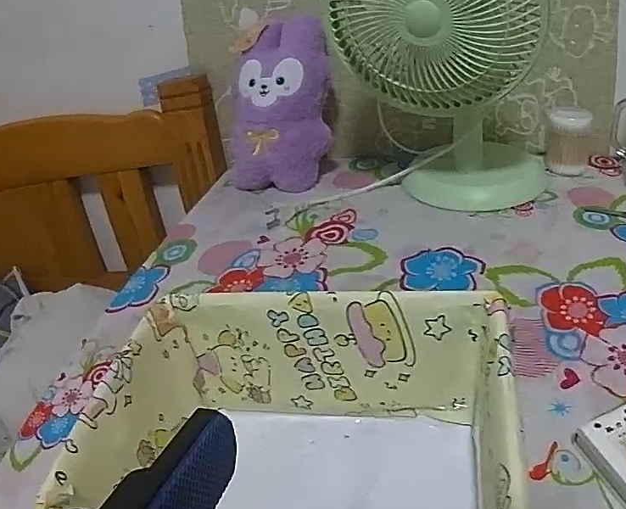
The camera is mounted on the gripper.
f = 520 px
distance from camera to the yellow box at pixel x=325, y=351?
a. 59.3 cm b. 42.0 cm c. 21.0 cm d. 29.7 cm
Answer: d. 29.7 cm
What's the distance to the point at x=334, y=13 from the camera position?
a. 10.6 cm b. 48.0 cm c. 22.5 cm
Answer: b. 48.0 cm
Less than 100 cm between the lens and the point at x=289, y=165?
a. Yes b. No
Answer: a. Yes
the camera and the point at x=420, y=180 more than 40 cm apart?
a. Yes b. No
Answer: a. Yes
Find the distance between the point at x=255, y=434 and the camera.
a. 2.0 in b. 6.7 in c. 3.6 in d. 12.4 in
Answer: d. 12.4 in
